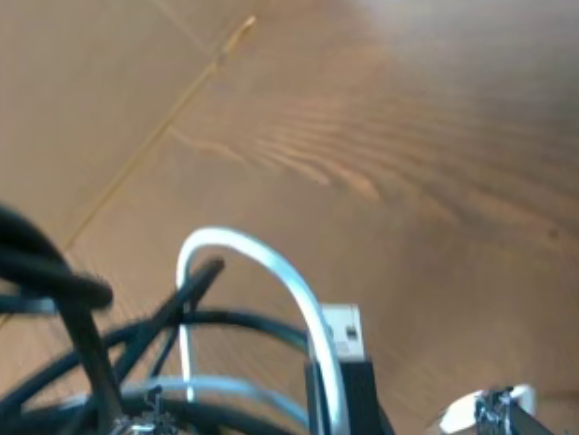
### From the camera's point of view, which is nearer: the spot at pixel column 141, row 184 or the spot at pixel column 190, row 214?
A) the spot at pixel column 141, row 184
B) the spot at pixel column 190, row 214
B) the spot at pixel column 190, row 214

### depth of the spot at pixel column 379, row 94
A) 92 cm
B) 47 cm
B) 47 cm

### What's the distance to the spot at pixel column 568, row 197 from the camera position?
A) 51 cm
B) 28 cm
B) 28 cm

